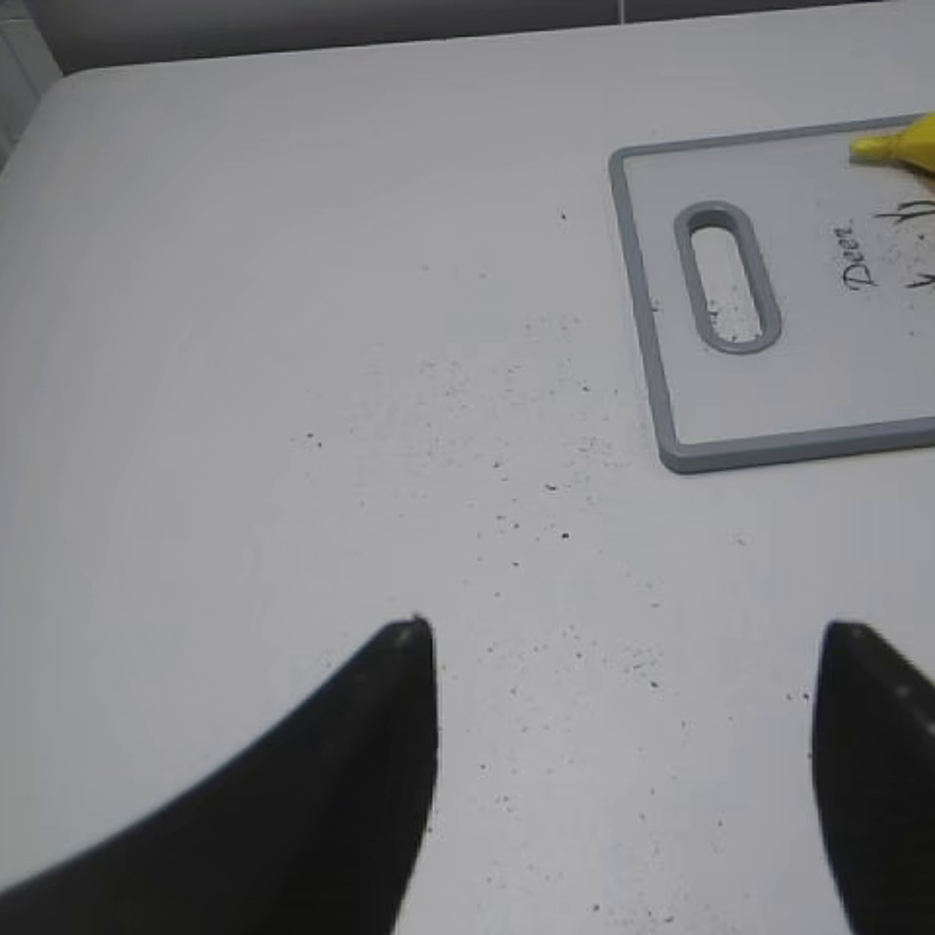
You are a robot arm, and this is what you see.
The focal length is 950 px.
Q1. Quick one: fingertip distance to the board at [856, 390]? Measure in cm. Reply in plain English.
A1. roughly 32.9cm

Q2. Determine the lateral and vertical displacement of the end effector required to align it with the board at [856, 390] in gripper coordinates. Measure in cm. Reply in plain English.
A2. Shift 10.6cm right and 5.6cm down.

